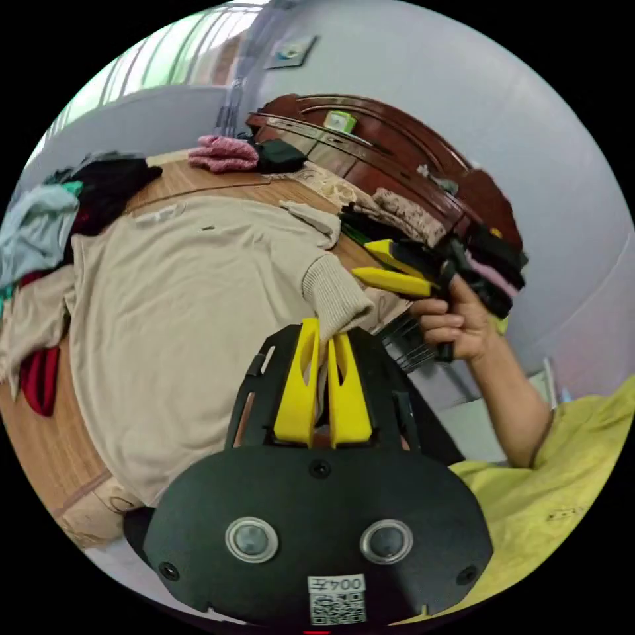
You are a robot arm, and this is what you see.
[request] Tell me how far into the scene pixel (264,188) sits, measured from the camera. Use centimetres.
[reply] 82 centimeters
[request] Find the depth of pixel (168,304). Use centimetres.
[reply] 35 centimeters
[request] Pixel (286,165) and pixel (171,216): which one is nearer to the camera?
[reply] pixel (171,216)
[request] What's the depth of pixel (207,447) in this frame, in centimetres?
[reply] 26 centimeters
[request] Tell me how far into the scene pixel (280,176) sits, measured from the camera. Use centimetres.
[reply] 99 centimeters
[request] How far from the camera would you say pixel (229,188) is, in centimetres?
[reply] 71 centimeters
